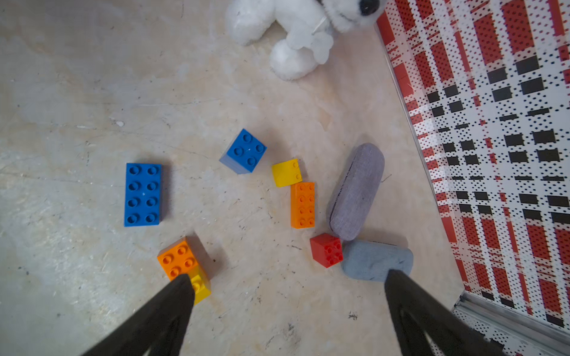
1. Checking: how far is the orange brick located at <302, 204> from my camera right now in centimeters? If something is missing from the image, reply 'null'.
about 30.0 centimeters
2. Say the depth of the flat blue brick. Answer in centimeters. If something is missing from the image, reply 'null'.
about 22.2 centimeters
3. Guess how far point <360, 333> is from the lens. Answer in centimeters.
about 36.8 centimeters
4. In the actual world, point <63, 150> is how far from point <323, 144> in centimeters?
about 32.5 centimeters
